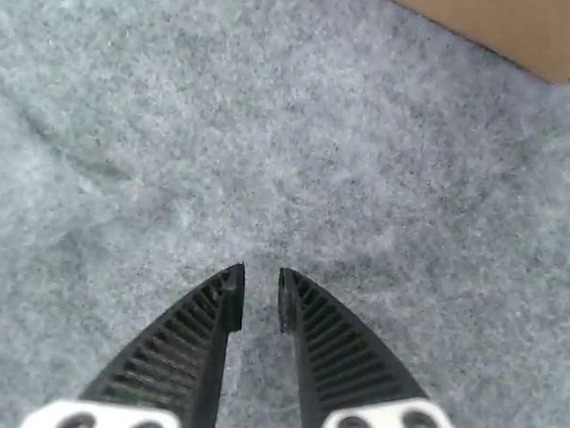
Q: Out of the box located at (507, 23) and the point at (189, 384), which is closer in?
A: point at (189, 384)
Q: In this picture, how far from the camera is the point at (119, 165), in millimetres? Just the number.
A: 141
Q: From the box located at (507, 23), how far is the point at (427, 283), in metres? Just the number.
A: 0.092
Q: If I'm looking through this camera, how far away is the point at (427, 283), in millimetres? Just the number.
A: 147
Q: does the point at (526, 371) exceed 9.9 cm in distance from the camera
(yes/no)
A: yes
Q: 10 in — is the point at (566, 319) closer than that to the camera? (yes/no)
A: yes
